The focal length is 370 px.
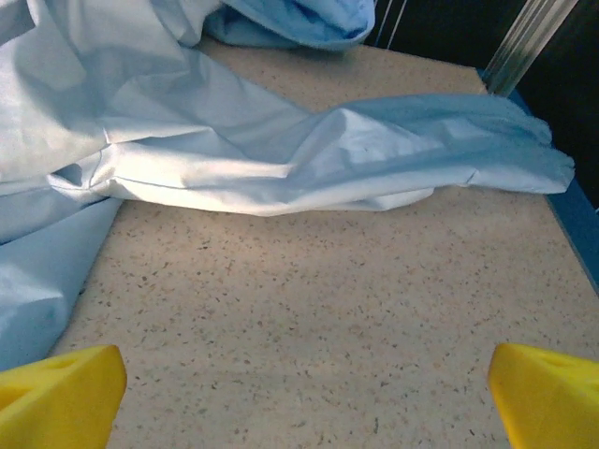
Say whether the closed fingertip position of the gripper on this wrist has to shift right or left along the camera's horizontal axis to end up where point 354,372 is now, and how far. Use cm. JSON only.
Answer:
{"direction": "right", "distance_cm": 3.1}

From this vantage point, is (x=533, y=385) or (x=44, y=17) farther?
(x=44, y=17)

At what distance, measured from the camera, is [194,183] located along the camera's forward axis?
8.80 inches

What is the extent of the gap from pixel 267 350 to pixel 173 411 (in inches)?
2.33

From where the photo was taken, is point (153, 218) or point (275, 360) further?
point (153, 218)

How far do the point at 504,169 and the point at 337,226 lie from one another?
0.477 ft

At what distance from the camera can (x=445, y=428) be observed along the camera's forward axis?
0.21 m

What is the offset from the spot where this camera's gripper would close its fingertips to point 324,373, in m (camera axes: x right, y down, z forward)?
(0.013, 0.052, 0.124)

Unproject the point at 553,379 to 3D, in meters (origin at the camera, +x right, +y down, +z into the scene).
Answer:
(0.050, 0.030, 0.071)

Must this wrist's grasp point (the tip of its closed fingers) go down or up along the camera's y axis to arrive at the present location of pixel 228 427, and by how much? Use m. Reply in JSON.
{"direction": "down", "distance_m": 0.070}

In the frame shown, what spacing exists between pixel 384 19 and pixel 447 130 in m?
0.27

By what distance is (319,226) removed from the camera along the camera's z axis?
0.932ft

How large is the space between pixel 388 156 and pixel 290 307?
0.443ft

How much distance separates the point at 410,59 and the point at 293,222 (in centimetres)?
34.2

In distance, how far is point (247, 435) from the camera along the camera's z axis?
19.0 centimetres

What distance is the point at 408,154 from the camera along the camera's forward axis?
0.28 m

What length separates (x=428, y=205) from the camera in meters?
0.33

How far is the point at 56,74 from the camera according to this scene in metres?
0.21

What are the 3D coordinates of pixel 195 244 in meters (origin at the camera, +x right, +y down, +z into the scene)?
(-0.072, 0.011, 0.251)

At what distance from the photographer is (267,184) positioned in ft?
0.79

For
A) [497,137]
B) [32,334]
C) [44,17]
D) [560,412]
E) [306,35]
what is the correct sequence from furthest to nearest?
[306,35]
[497,137]
[44,17]
[32,334]
[560,412]

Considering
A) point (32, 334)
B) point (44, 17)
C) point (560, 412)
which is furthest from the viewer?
point (44, 17)

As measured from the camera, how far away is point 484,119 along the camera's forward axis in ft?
1.10

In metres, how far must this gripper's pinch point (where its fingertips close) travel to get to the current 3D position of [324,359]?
0.14

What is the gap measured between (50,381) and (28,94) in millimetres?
176

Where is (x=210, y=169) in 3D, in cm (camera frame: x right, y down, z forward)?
(-5.6, -3.6, 22.5)

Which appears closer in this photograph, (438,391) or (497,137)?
(438,391)
